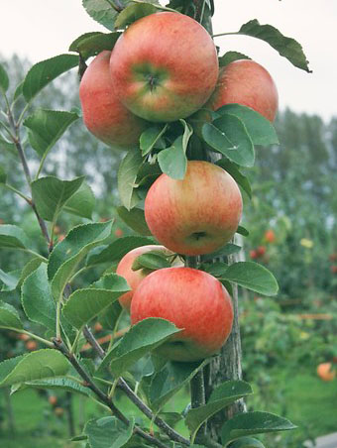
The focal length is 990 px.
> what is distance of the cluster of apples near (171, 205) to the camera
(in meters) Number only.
0.709
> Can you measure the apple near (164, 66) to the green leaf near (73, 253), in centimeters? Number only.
15.3
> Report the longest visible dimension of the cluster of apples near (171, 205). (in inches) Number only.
10.0
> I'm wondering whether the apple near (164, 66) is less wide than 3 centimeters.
no
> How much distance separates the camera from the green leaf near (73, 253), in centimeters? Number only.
74.1
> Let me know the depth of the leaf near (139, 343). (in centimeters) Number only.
68.4
